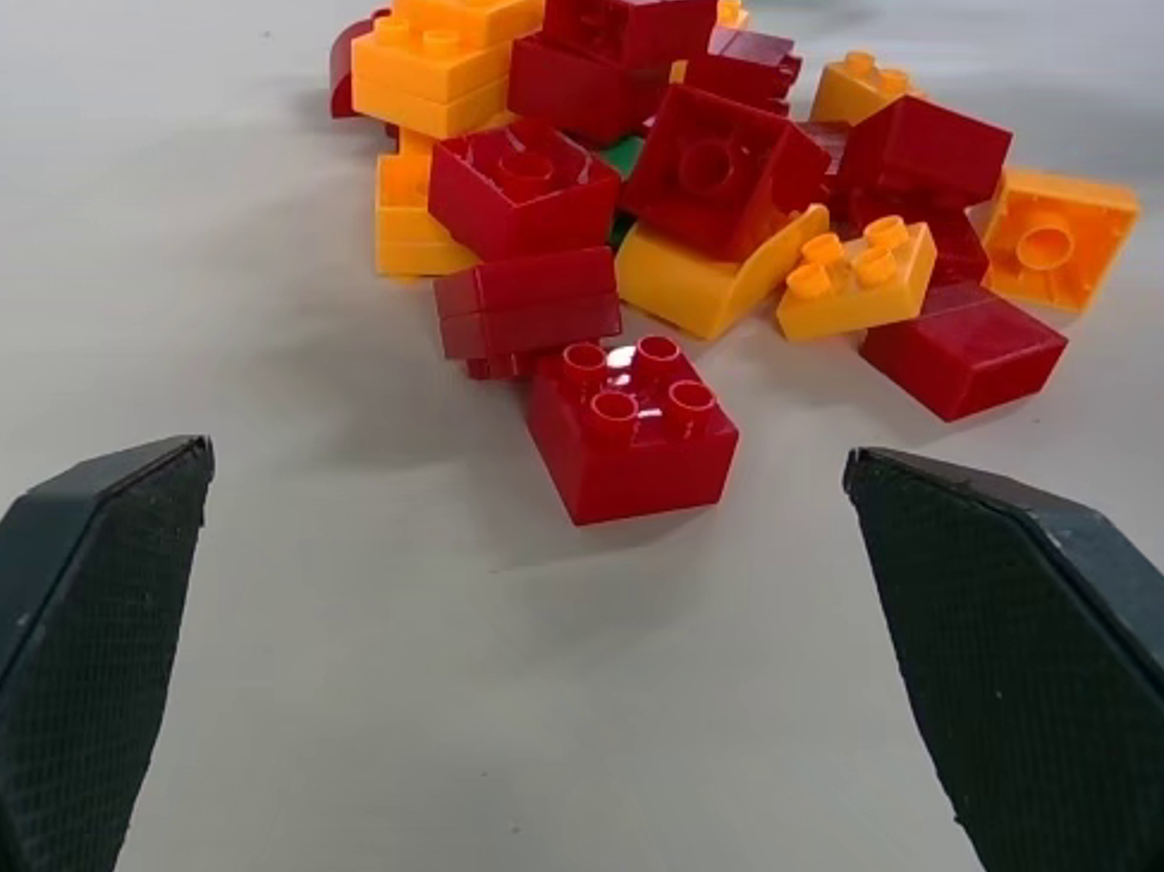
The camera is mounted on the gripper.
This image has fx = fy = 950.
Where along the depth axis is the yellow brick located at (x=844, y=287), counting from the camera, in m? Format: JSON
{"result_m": 0.221}

